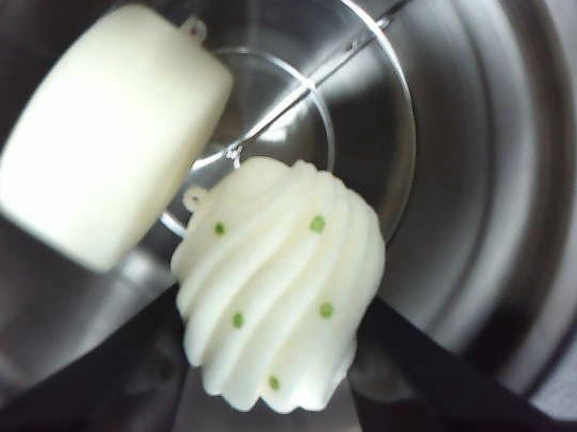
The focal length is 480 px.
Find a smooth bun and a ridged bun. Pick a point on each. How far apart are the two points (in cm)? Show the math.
Smooth bun: at (106, 177), depth ≈ 10.3 cm
Ridged bun: at (277, 290), depth ≈ 9.6 cm
Gap across the image ≈ 4.3 cm
Depth gap = 10.3 - 9.6 = 0.7 cm
Straight-line distance = √(gap across the image² + depth gap²) = √(4.3² + 0.7²) = 4.4 cm
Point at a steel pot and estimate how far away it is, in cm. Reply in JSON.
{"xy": [511, 134], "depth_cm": 12.0}
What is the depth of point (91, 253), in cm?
10.8
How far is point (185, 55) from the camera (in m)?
0.110
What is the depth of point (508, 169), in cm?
12.2
